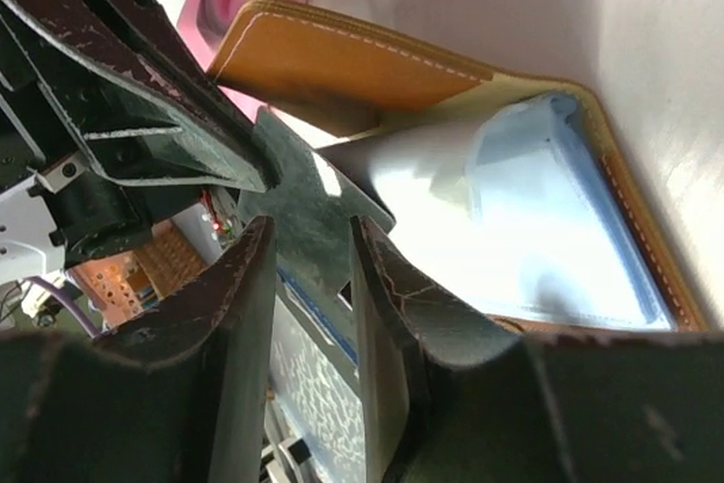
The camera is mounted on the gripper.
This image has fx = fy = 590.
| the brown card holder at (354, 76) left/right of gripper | Right |
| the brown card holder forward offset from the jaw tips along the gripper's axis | 5 cm |
